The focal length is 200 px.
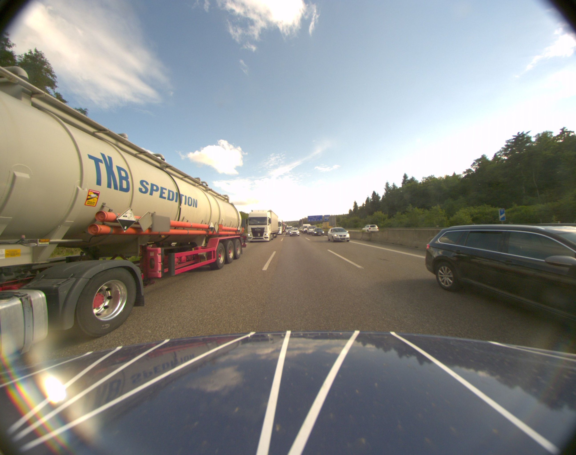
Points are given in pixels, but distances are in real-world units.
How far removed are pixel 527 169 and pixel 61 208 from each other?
87371 millimetres

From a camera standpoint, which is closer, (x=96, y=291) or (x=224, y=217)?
(x=96, y=291)

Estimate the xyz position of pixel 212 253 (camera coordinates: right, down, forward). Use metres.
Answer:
(-2.69, 0.83, 7.11)

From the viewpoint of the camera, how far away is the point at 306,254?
12403mm

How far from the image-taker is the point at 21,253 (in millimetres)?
2659

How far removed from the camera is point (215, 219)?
7963 millimetres

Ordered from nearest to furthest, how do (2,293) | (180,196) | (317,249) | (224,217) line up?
(2,293) → (180,196) → (224,217) → (317,249)

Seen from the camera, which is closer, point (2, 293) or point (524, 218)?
point (2, 293)

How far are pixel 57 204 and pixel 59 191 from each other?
17 centimetres

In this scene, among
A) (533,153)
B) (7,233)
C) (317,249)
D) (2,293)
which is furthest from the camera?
(533,153)

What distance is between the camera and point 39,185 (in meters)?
2.45

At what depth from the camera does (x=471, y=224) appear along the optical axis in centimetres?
3408

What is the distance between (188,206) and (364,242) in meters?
17.0

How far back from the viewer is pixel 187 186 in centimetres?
723

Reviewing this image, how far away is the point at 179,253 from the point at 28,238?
5.92 meters

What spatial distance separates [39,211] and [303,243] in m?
18.2

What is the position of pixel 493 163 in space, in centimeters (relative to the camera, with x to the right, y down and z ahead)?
(7000, -2267, 6912)

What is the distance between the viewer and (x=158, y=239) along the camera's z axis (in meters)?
4.52

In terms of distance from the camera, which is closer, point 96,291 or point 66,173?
point 66,173

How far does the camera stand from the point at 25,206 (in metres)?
2.36

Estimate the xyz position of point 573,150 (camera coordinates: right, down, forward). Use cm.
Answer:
(7882, -2197, 5608)

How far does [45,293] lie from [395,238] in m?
17.6

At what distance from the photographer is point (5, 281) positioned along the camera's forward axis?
253cm
